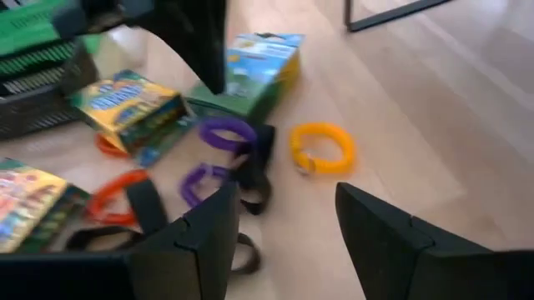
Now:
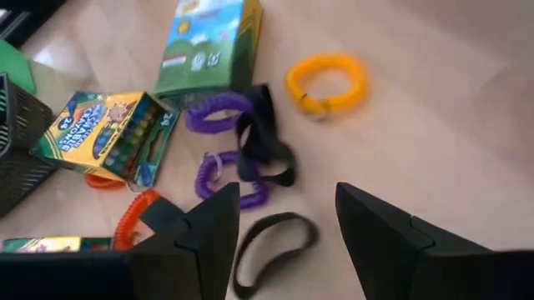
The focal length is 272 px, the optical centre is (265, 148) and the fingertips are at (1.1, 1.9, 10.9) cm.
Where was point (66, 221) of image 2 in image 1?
[61, 164]
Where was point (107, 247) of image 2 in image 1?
[84, 201]
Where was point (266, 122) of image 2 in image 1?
[261, 157]
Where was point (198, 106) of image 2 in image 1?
[214, 120]
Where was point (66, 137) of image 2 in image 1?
[100, 98]
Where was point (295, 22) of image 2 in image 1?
[320, 92]
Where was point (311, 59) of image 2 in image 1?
[318, 125]
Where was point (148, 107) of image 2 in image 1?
[176, 105]
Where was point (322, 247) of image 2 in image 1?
[261, 275]
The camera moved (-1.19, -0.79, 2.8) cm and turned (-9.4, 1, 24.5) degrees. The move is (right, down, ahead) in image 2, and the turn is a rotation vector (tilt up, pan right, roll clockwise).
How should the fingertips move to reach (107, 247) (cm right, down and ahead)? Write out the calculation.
In image 1: (84, 201)
Lens distortion: small
With the camera's turn undone = (84, 201) rotated by (9.4, -1, -24.5) degrees = (113, 226)
Disparity in y = 226 - 247 = -21 px
Pixels from centre = 226 - 148 = 78 px
Depth = (focal length * move down - pixels from centre * move ahead) / disparity = (272 * (-0.79) - 78 * 2.8) / (-21) = (-214.88 - 218.4) / (-21) = -433.28 / (-21) = 20.6 cm
Right of the camera ~ -12.2 cm
Down from the camera ~ 7.6 cm
Offset = (right, down, depth) - fingertips = (-12.2, 7.6, 20.6) - (1.1, 1.9, 10.9) = (-13.3, 5.7, 9.7) cm
Is that point where the fingertips would close? no
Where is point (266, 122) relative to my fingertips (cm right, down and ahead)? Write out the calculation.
In image 1: (261, 157)
Lens distortion: small
With the camera's turn undone = (261, 157) rotated by (9.4, -1, -24.5) degrees = (251, 115)
Disparity in x = 251 - 266 = -15 px
Pixels from centre = 251 - 265 = -14 px
Depth = (focal length * move right - pixels from centre * move ahead) / disparity = (272 * (-1.19) - (-14) * 2.8) / (-15) = (-323.68 - (-39.2)) / (-15) = -284.48 / (-15) = 19.0 cm
Right of the camera = (x - centre x) * depth / focal length = (266 - 265) * 19.0 / 272 = 0.1 cm
Down from the camera = (y - centre y) * depth / focal length = (122 - 148) * 19.0 / 272 = -1.8 cm
Offset = (right, down, depth) - fingertips = (0.1, -1.8, 19.0) - (1.1, 1.9, 10.9) = (-1.0, -3.7, 8.1) cm
Is that point where the fingertips would close? no
